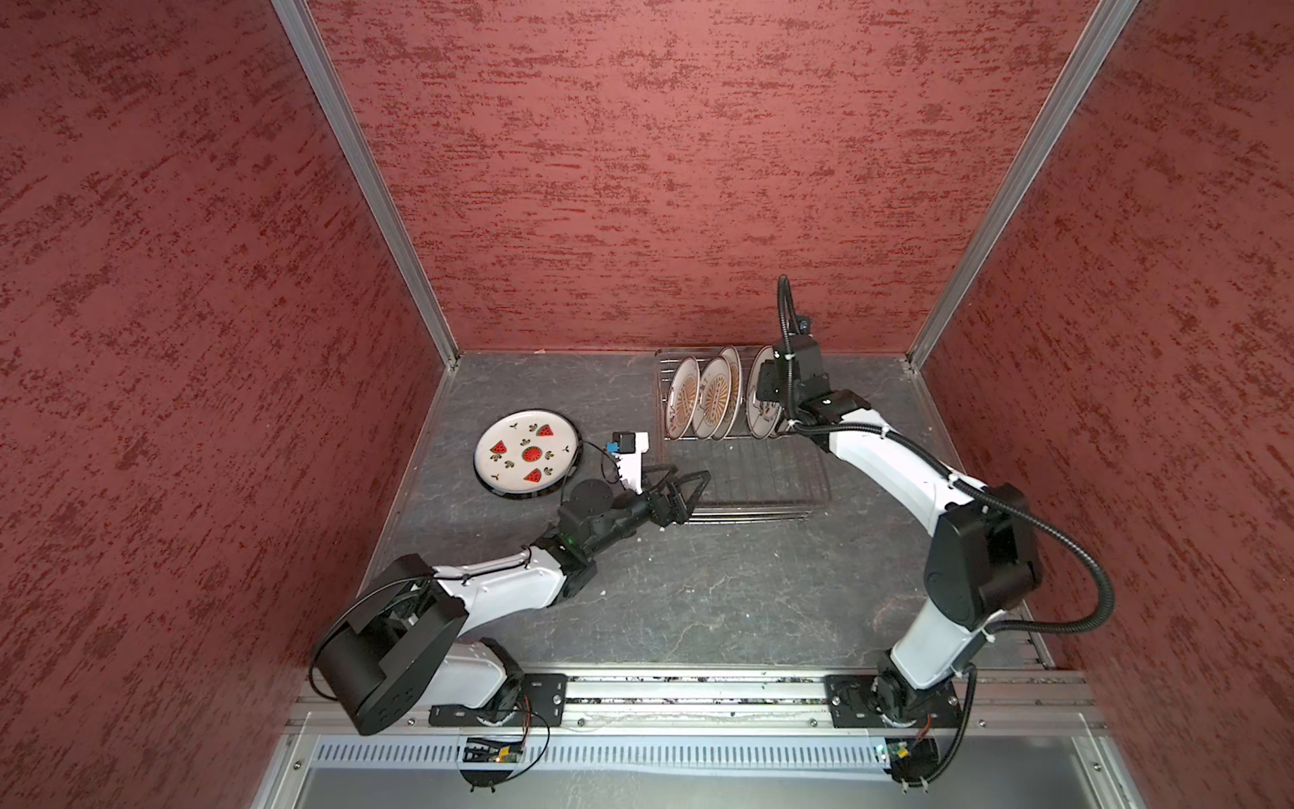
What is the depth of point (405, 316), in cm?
107.7
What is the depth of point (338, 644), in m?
0.44
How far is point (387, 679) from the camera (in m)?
0.42
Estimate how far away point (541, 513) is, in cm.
96.0
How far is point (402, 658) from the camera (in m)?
0.43
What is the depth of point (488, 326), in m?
1.22
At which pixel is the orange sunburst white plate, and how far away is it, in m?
(681, 402), 1.093 m
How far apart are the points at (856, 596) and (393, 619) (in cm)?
73.5
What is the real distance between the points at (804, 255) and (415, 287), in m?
0.86
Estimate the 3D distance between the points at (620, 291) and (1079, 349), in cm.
86.6
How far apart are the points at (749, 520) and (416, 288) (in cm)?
87.9
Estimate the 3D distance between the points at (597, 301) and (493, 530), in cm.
55.5
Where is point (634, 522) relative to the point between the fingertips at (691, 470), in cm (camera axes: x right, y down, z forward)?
-8.7, 6.6, -7.7
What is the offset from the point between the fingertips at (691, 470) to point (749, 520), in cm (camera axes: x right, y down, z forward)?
12.1, 11.8, 15.2
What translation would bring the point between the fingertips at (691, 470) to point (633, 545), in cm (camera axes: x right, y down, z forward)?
-10.2, 16.0, 13.2
